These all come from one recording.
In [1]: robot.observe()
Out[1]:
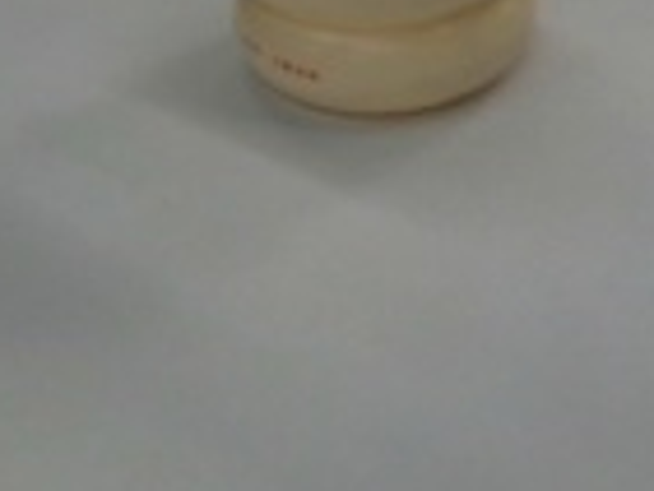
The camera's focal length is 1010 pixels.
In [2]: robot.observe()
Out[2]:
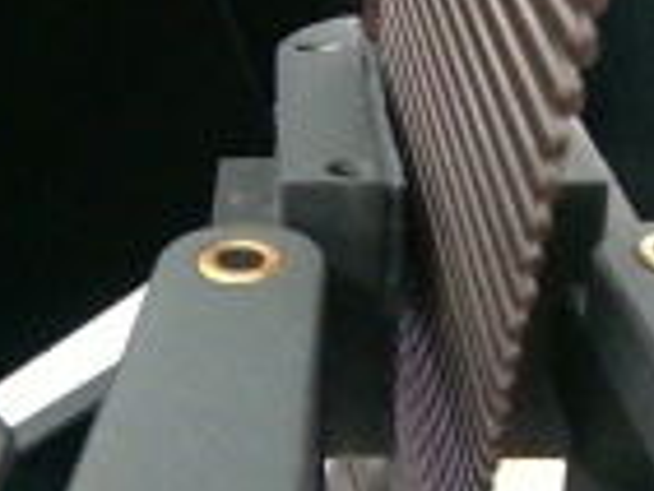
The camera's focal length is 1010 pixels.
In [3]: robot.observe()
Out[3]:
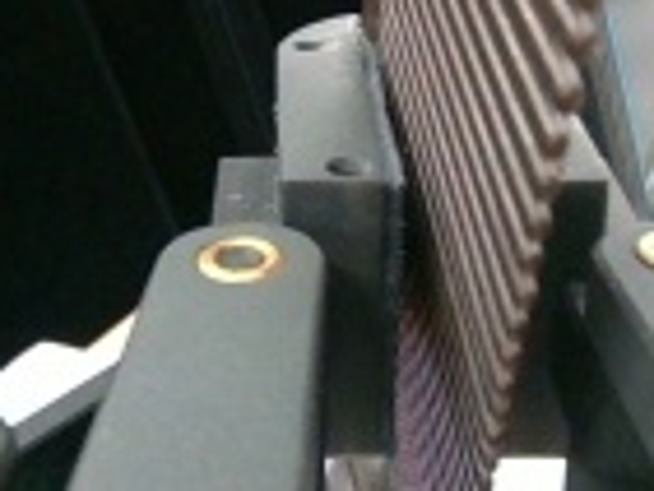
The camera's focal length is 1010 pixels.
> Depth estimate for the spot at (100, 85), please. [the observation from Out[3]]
~138.5 cm
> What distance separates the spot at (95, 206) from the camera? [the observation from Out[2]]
~136.9 cm
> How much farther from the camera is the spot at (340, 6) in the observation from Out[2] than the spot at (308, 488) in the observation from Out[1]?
119.3 cm
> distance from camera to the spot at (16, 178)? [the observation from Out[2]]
~129.1 cm
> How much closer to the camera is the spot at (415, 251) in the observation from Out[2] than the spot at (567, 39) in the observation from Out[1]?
25.3 cm
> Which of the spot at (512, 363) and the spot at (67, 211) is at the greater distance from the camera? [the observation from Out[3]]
the spot at (67, 211)
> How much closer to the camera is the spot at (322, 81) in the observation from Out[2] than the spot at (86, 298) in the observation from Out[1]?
16.6 cm
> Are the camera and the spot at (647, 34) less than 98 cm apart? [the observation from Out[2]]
no
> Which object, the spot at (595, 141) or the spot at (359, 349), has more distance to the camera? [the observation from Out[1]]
the spot at (595, 141)
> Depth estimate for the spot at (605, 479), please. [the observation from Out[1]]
~22.2 cm
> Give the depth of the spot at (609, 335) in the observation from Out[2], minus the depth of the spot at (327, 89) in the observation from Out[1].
-24.1 cm
